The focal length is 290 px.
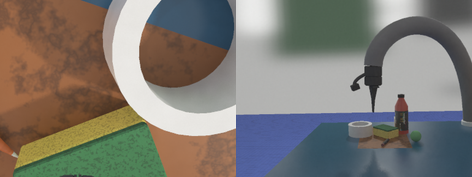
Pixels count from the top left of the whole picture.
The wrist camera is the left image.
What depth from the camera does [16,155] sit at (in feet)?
0.712

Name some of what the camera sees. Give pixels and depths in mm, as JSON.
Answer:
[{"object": "sponge", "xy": [100, 155], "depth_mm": 192}]

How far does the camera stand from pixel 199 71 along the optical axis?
0.738 ft

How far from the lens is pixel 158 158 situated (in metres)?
0.198

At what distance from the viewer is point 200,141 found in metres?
0.244

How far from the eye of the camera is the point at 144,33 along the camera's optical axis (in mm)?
210

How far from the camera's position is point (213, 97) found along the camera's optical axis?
199 mm

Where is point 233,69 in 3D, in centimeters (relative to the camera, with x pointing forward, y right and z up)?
(21.0, 7.4, 1.3)

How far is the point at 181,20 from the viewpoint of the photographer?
211 mm

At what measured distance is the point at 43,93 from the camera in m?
0.212
